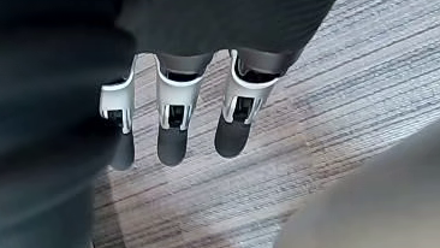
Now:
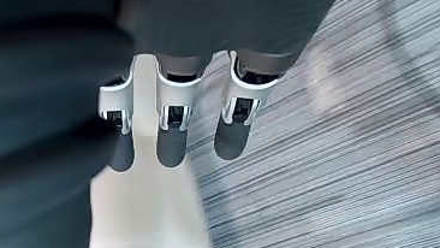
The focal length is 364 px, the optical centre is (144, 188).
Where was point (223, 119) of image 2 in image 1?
on the gripper
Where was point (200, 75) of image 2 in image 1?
on the gripper
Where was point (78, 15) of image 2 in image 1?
on the gripper
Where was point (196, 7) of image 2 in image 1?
on the gripper
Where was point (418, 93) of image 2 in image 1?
hidden
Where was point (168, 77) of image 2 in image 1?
on the gripper
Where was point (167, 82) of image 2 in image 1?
on the gripper
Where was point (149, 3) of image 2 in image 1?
on the gripper
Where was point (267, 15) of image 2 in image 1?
on the gripper
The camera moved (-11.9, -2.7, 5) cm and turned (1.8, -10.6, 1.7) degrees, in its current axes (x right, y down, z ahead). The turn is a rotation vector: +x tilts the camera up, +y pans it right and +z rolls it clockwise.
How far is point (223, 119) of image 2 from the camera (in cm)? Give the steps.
In image 1: it moves with the camera, so can't triangulate
Depth by eye ≈ 16.2 cm
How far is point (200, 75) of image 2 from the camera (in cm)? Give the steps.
In image 1: it moves with the camera, so can't triangulate
Depth by eye ≈ 14.7 cm
